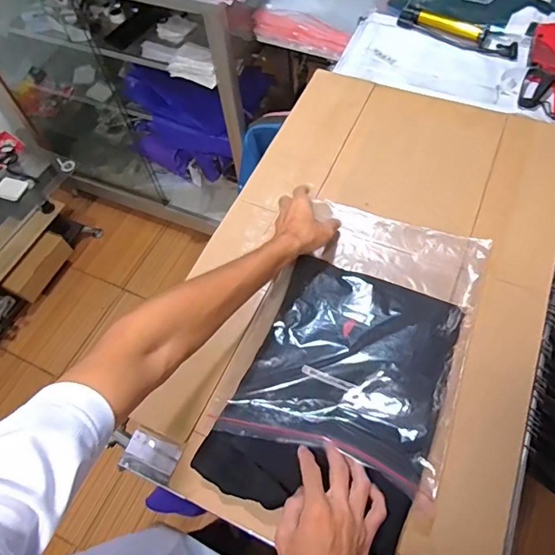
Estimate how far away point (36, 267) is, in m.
1.651
